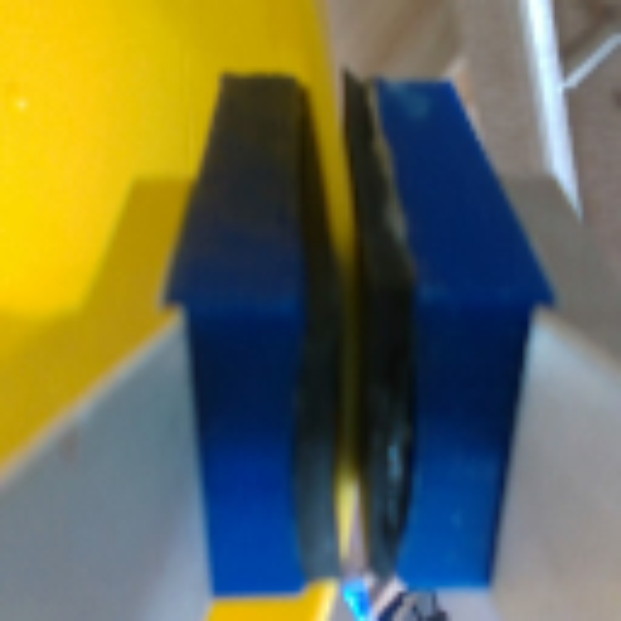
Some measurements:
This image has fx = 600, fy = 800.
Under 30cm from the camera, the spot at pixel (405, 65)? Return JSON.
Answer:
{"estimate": false}
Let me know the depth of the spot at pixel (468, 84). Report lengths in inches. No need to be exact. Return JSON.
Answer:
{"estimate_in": 24}
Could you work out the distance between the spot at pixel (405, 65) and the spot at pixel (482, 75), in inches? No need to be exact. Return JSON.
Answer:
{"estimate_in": 4}
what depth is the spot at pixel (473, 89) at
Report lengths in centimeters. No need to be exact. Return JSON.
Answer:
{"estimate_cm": 61}
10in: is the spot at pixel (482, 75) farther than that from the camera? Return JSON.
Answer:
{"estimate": true}
